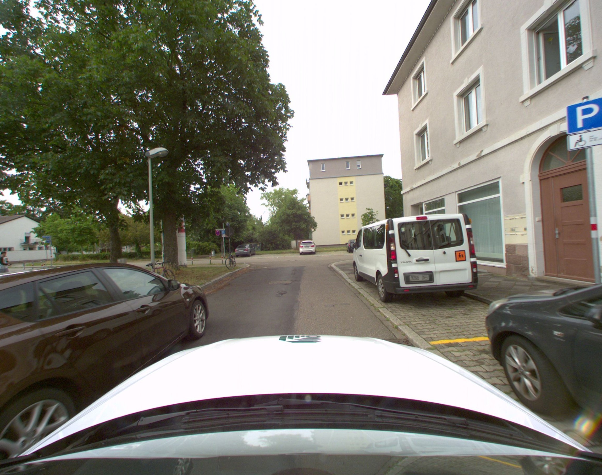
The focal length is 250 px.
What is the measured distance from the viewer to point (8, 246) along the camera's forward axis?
148ft

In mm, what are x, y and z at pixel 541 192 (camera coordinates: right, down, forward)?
(6158, -1144, 6648)

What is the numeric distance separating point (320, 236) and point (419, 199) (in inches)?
1232

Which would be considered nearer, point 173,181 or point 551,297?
point 551,297

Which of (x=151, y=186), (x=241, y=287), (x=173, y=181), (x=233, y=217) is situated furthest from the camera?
(x=233, y=217)

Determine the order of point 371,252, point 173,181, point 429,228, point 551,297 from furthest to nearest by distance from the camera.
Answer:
point 173,181, point 371,252, point 429,228, point 551,297

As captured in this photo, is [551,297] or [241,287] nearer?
[551,297]

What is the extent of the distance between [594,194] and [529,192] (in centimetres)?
151

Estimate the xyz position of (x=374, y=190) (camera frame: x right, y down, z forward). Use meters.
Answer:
(12.37, -7.85, 43.20)

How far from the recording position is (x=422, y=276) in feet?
17.7

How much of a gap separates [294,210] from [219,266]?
16.9 meters

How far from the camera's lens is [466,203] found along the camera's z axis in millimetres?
9357

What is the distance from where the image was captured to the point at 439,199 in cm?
1115

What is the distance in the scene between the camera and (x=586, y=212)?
5640 mm

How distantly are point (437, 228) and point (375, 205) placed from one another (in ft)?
125

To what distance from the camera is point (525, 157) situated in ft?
22.4

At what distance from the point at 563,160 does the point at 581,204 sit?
3.72 ft

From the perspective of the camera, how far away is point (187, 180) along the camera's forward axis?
10702mm

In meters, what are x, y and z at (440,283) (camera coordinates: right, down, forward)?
(2.92, 0.95, 5.40)

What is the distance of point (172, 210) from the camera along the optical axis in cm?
1167

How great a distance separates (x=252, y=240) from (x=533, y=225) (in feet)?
132

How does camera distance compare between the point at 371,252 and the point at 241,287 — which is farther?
the point at 241,287

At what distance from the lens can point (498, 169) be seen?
7711 millimetres
